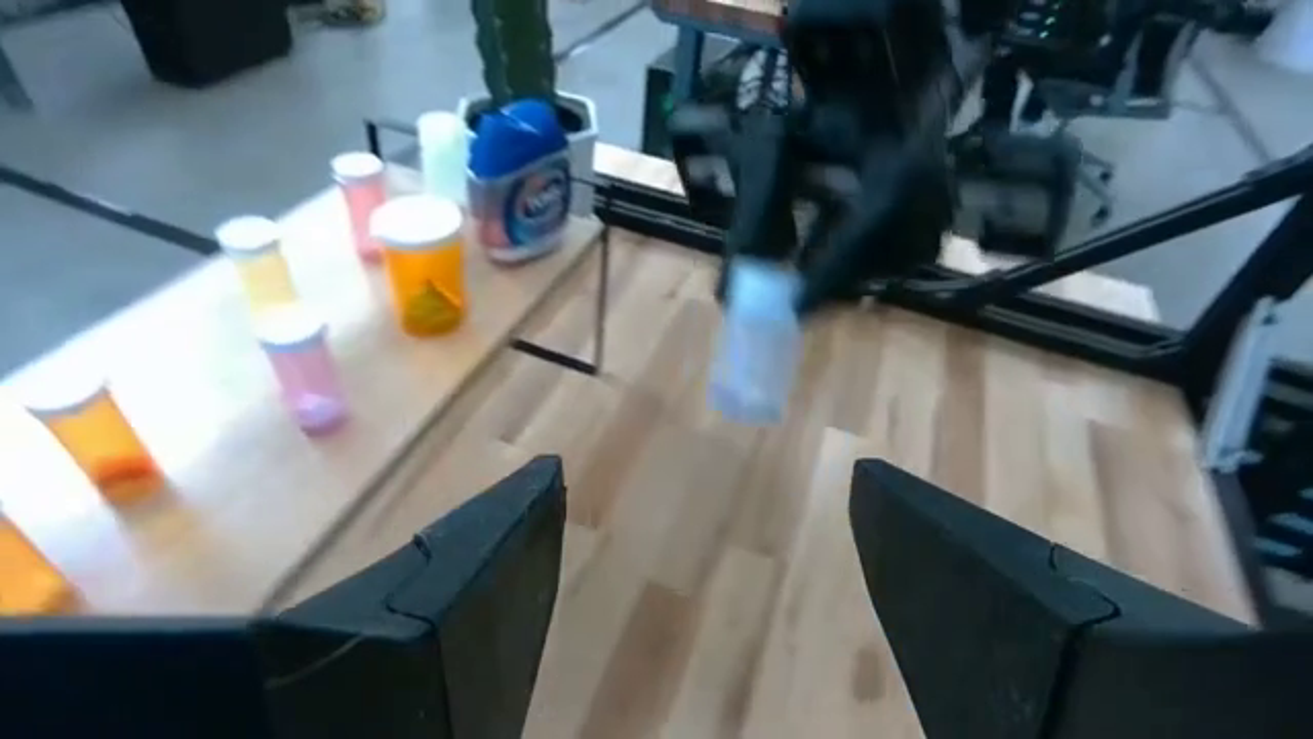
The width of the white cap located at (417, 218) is 4.7 centimetres.
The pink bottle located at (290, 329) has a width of 2.4 centimetres.
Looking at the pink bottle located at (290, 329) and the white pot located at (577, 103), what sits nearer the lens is the pink bottle.
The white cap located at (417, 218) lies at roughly 35.0 centimetres from the camera.
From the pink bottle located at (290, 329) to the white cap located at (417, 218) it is 9.6 centimetres.
